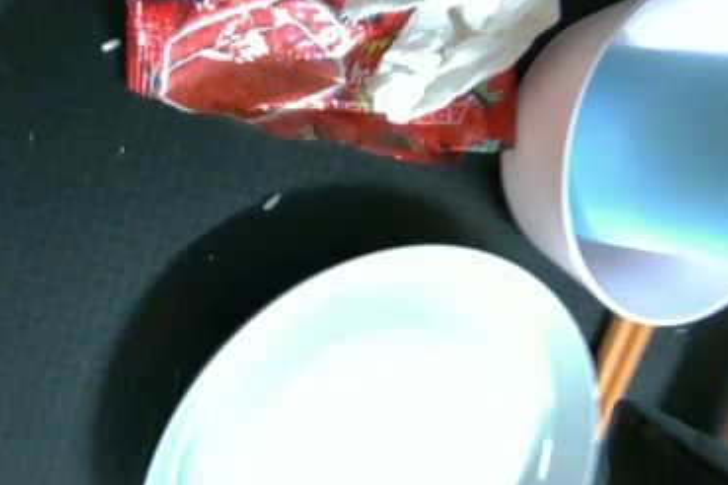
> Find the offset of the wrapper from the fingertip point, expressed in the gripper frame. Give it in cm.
left 1.2; up 3.2; forward 12.4
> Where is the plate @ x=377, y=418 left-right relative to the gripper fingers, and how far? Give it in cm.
right 3.0
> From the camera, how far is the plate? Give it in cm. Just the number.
24.2
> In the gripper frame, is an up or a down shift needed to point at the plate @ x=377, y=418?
down
